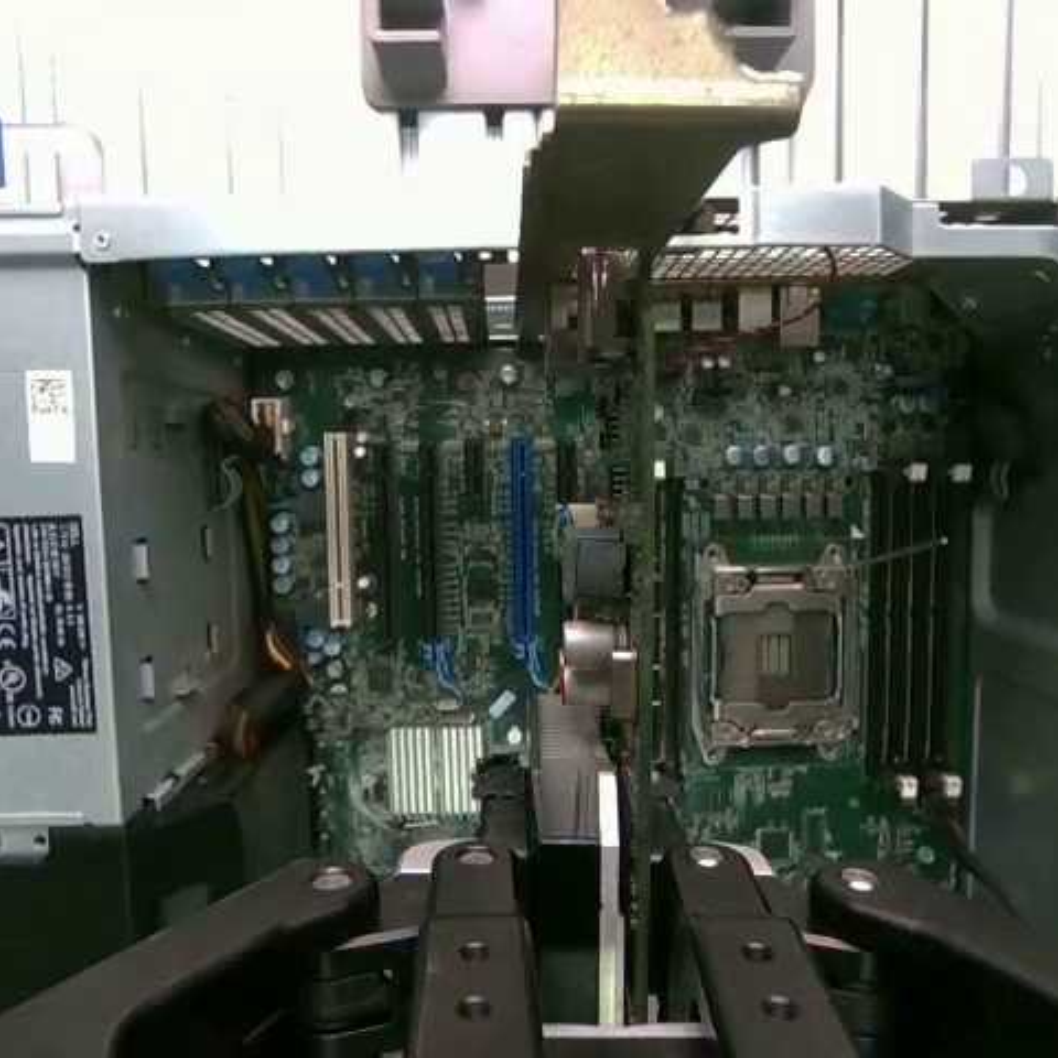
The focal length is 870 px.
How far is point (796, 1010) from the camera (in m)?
0.08
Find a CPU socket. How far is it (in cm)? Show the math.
Location: (772, 638)
Endpoints: (773, 568), (776, 744)
Apparent size = √((776 - 773)² + (744 - 568)²) = 176 px
Real size ≈ 8.2 cm
Depth = focal length · real size / apparent size = 870 · 8.2 / 176 = 40.5 cm
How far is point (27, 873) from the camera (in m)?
0.26
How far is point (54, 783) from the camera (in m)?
0.25
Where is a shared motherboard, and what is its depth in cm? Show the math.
Location: (452, 486)
Endpoints: (277, 608), (962, 582)
Apparent size = √((962 - 277)² + (608 - 582)²) = 685 px
Real size ≈ 31.5 cm
Depth = focal length · real size / apparent size = 870 · 31.5 / 685 = 40.0 cm
